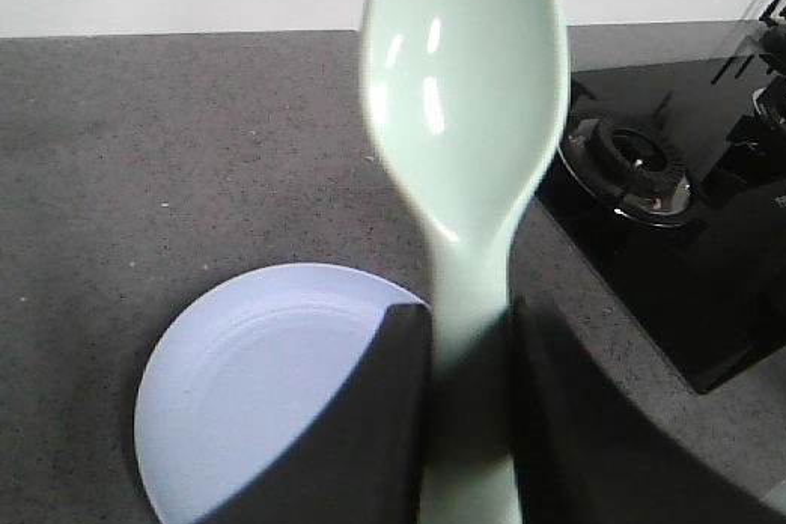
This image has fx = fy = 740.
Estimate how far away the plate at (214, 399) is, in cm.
47.0
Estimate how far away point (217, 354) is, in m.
0.463
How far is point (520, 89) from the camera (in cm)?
13.8
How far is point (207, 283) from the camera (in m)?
0.508
